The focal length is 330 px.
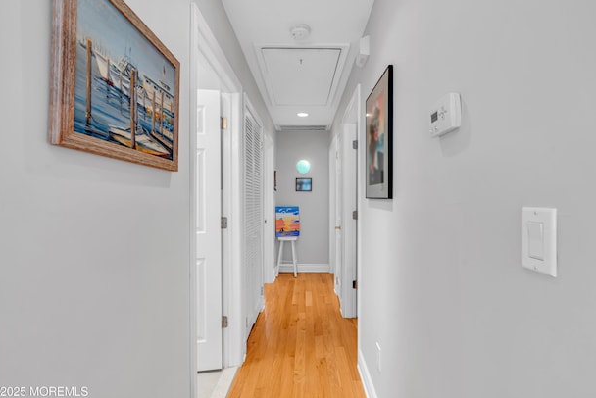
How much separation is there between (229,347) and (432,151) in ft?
6.78

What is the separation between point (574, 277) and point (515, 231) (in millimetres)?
159

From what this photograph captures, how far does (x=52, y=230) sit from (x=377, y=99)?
5.38ft

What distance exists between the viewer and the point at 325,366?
2.48 metres

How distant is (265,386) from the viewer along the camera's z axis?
220cm

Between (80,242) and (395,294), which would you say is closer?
(80,242)

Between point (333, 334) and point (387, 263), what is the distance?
1691 mm

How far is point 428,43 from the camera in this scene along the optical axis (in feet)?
3.66

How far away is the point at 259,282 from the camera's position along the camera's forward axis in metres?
3.61

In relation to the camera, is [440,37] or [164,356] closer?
[440,37]

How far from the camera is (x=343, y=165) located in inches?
144

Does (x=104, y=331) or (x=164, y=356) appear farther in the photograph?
(x=164, y=356)

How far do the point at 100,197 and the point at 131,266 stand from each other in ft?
0.84

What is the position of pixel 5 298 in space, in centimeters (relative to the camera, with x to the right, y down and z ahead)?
(-51, 17, 58)

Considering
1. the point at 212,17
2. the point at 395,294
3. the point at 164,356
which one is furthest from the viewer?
the point at 212,17

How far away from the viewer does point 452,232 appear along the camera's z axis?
0.94 m

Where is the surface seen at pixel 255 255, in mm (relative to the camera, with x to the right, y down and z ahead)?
(-426, 567, 3301)

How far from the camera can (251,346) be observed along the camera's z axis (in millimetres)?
2811

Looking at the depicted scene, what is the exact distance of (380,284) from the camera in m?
1.82

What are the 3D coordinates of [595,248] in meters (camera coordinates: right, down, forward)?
(0.44, 0.07, 0.48)

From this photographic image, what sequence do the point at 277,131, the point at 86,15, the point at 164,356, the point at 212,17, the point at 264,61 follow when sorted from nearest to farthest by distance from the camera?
1. the point at 86,15
2. the point at 164,356
3. the point at 212,17
4. the point at 264,61
5. the point at 277,131

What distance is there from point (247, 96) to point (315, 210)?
3.04 m

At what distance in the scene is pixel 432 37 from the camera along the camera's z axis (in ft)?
3.55
